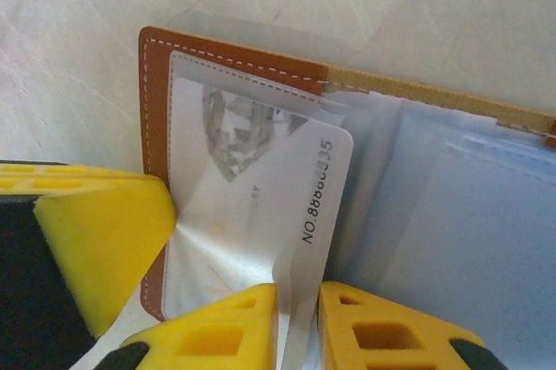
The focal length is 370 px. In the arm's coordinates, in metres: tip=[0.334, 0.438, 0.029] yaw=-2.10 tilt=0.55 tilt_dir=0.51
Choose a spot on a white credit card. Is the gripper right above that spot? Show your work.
White credit card: at (258, 170)
Where the gripper would land: (297, 301)
Gap right in the picture ≈ -0.010 m
Gap up in the picture ≈ 0.033 m
Picture right, in the arm's axes = (cos(yaw), sin(yaw)) = (cos(-2.10), sin(-2.10)) = (-0.505, -0.863)
Picture up, in the arm's axes = (-sin(yaw), cos(yaw)) = (0.863, -0.505)
Move = gap right × picture right + gap up × picture up = -0.010 × (-0.505, -0.863) + 0.033 × (0.863, -0.505) = (0.034, -0.008) m
Target = tip + move = (0.334, 0.438) + (0.034, -0.008) = (0.368, 0.430) m
Length of the move = √(0.034² + (-0.008)²) = 0.035 m
Lined up (within 0.02 m)? 0.035 ≥ 0.02, so no
